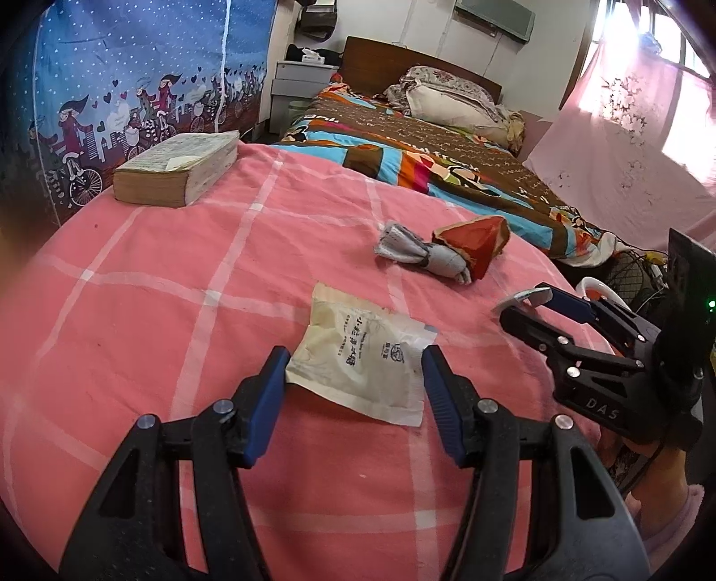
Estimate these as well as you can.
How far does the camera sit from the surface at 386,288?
17.3 centimeters
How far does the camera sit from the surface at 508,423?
6.4 centimeters
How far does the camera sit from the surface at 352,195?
25.7 centimeters
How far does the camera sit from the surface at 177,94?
56.4 centimeters
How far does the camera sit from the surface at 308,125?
77.5 centimeters
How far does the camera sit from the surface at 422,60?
165.4 centimeters
